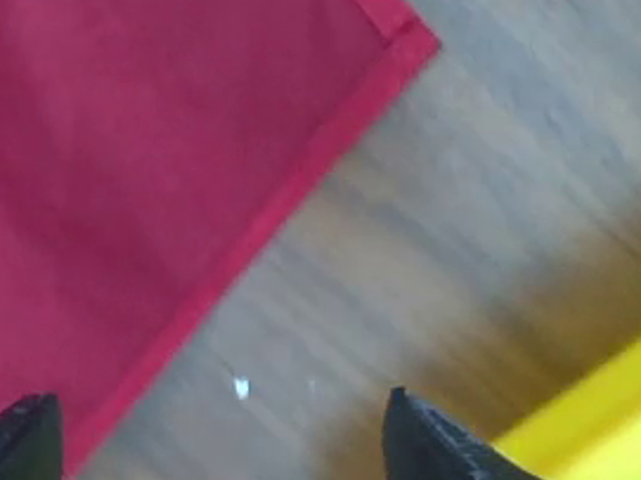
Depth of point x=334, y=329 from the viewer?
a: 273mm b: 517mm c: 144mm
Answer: a
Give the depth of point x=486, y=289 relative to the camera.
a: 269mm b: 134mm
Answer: a
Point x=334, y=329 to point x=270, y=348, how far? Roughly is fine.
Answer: 20mm.
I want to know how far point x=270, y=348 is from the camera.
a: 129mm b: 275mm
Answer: b
